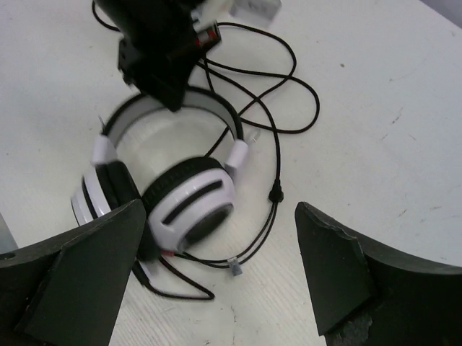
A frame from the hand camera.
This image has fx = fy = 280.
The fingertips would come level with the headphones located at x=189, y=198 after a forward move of 4 centimetres.
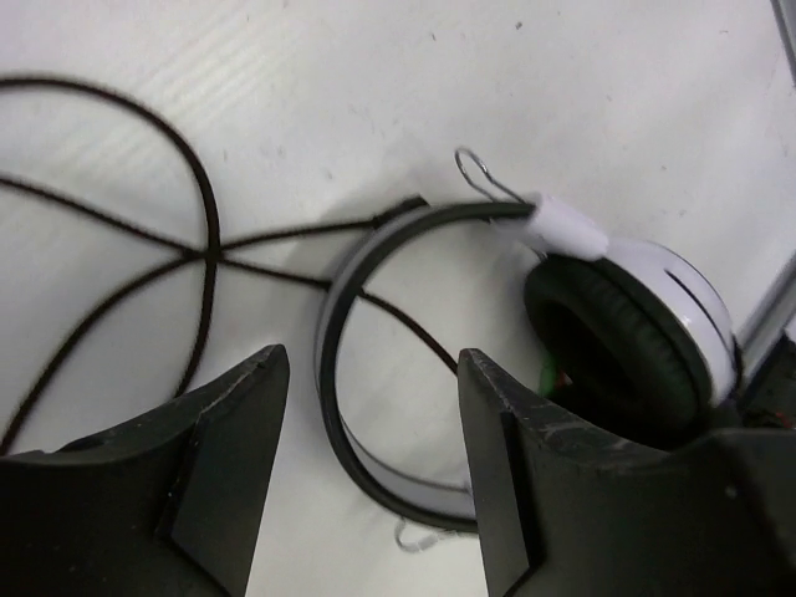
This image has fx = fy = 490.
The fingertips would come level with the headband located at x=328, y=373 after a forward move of 2 centimetres.
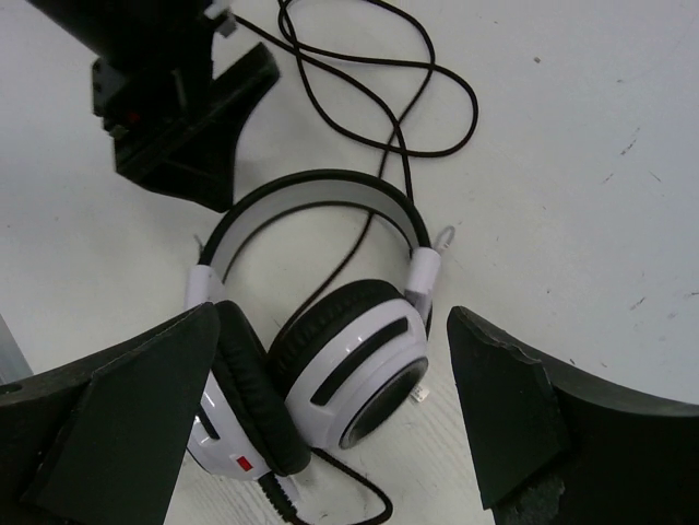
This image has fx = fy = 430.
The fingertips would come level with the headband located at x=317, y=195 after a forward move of 16 centimetres.
